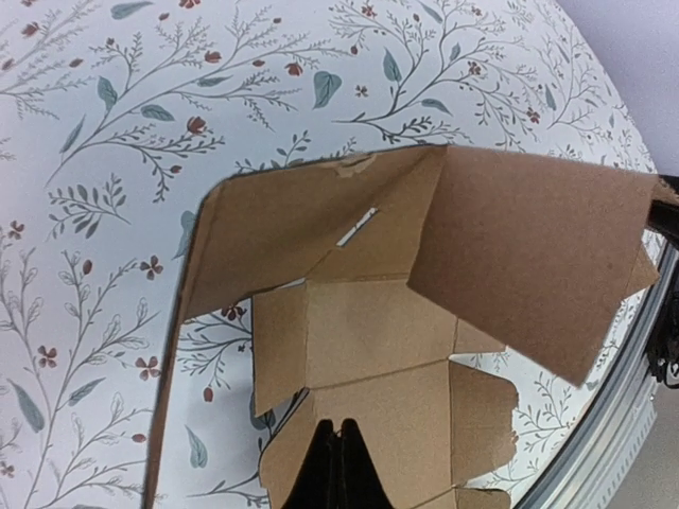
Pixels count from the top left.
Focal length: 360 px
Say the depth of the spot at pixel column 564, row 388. About 262 millimetres.
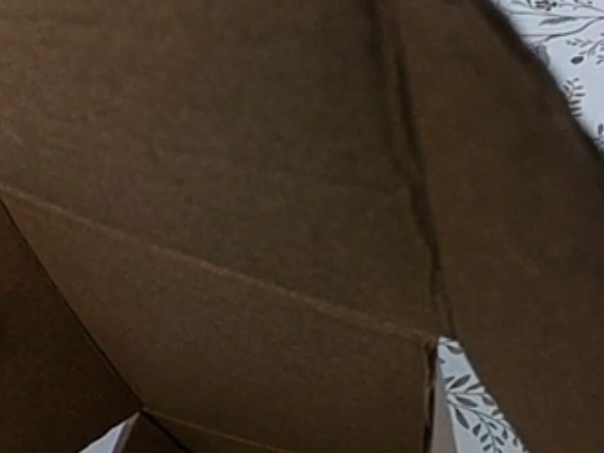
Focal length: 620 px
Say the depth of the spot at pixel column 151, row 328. About 131 millimetres.
